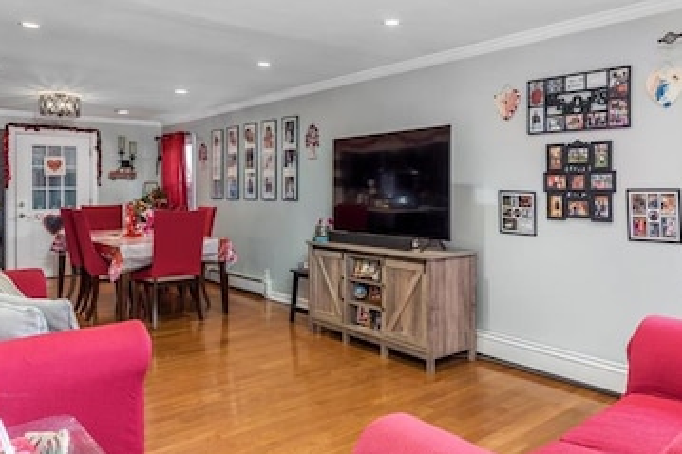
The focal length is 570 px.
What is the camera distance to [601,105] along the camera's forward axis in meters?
3.18

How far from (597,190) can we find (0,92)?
235 inches

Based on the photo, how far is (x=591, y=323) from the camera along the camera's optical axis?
334cm

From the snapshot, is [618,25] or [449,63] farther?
[449,63]

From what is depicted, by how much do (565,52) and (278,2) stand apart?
175 centimetres

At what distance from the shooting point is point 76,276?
21.4 feet

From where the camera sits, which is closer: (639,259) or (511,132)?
(639,259)

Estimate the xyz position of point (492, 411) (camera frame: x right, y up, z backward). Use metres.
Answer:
(0.84, -1.00, -3.14)

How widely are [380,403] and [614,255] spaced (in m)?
1.59

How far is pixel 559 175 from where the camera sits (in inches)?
135

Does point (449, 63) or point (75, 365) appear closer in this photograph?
point (75, 365)

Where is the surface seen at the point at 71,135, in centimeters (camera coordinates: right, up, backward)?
(-368, 129, -833)

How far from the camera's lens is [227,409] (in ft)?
10.9

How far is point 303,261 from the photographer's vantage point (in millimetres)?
5871

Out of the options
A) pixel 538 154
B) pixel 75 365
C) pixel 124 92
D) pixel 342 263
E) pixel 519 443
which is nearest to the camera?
pixel 75 365

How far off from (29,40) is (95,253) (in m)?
2.10

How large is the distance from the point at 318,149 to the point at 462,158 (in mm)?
1863

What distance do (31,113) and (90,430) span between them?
263 inches

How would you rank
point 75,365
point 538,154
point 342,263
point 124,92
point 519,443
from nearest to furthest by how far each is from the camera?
point 75,365 → point 519,443 → point 538,154 → point 342,263 → point 124,92

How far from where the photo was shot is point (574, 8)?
3.03 metres

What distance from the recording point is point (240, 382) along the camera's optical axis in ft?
12.3

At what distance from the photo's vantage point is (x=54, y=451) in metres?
1.61

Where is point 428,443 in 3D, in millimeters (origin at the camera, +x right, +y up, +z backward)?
(175, -418, -1135)
